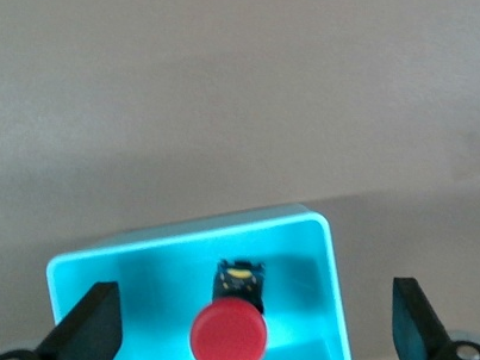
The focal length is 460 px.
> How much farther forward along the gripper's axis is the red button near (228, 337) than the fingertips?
around 2.1 in
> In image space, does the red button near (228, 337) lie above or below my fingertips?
below
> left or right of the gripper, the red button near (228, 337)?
left
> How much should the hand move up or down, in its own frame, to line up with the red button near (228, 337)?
down 2.0 in
